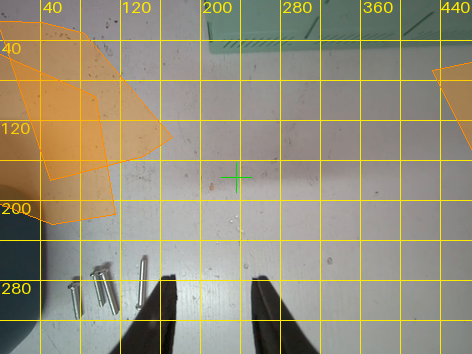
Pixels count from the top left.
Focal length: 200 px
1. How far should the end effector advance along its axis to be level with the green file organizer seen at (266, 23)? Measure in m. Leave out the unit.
0.125
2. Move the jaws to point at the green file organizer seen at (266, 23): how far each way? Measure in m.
right: 0.036 / up: 0.114
